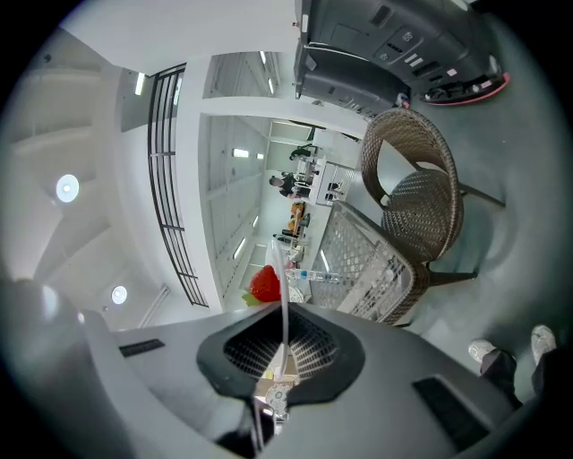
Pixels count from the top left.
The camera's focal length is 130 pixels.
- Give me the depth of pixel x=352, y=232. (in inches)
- Approximately 20.1 inches.
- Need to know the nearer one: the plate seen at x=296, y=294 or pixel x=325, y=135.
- The plate seen at x=296, y=294.
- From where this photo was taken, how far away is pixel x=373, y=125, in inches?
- Approximately 14.2 inches.
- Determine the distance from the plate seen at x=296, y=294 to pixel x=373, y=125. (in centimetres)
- Approximately 180.2 centimetres.
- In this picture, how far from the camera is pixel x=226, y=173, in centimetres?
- Approximately 292.6 centimetres.
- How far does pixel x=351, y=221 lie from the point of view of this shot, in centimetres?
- Approximately 52.9 centimetres.
